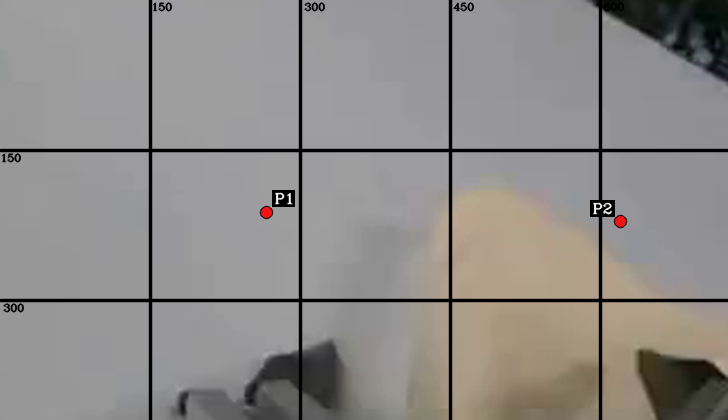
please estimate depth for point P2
0.361 m

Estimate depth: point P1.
0.262 m

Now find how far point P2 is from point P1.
0.188 m

